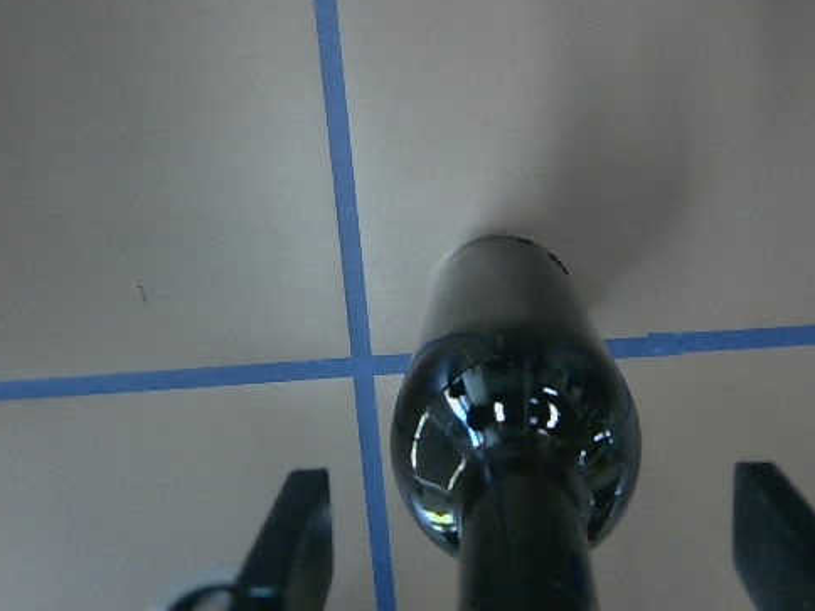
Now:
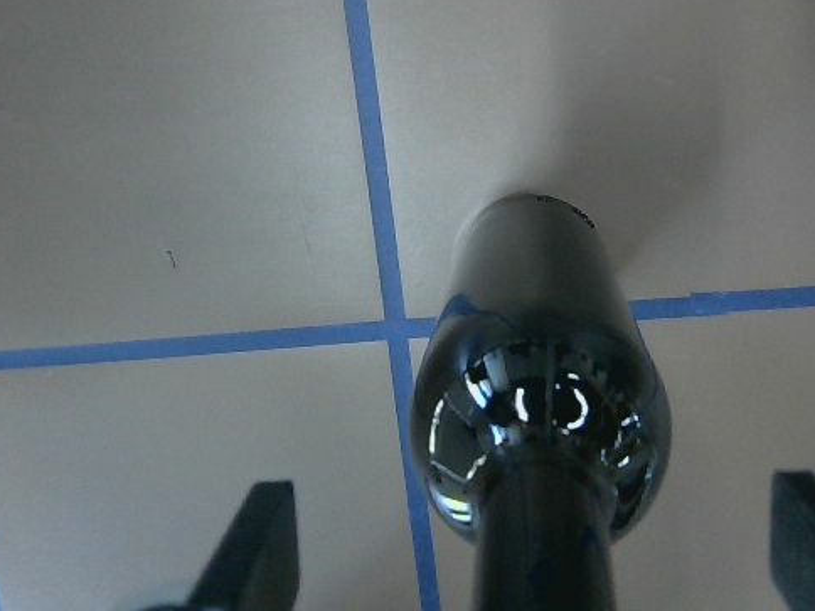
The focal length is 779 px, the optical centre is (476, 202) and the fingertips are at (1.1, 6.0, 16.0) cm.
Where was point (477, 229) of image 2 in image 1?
[448, 267]
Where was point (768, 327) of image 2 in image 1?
[723, 367]
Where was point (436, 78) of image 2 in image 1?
[408, 122]
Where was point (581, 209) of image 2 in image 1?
[550, 251]
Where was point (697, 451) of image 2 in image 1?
[660, 487]
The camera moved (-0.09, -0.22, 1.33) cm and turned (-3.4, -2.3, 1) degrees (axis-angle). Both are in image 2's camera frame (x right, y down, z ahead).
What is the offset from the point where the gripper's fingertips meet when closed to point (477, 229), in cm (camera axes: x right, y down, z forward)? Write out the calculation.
Same point in image 1: (448, 267)
Lens distortion: small
Without the rotation = (448, 267) rotated by (3.4, 2.3, -1) degrees = (480, 221)
Shift in y = 221 - 229 = -8 px, too small to triangulate
Estimated depth ~ 34.2 cm
Right of the camera = (x - centre x) * depth / focal length = (477 - 476) * 34.2 / 779 = 0.0 cm
Down from the camera = (y - centre y) * depth / focal length = (229 - 202) * 34.2 / 779 = 1.2 cm
Offset = (right, down, depth) - fingertips = (0.0, 1.2, 34.2) - (1.1, 6.0, 16.0) = (-1.1, -4.8, 18.2) cm
Between the fingers? no
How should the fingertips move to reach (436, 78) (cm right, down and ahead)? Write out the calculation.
Same point in image 1: (408, 122)
Lens distortion: small
Without the rotation = (408, 122) rotated by (3.4, 2.3, -1) degrees = (437, 76)
Shift in y = 76 - 78 = -2 px, too small to triangulate
Estimated depth ~ 34.2 cm
Right of the camera = (x - centre x) * depth / focal length = (436 - 476) * 34.2 / 779 = -1.8 cm
Down from the camera = (y - centre y) * depth / focal length = (78 - 202) * 34.2 / 779 = -5.4 cm
Offset = (right, down, depth) - fingertips = (-1.8, -5.4, 34.2) - (1.1, 6.0, 16.0) = (-2.9, -11.4, 18.2) cm
Between the fingers? no
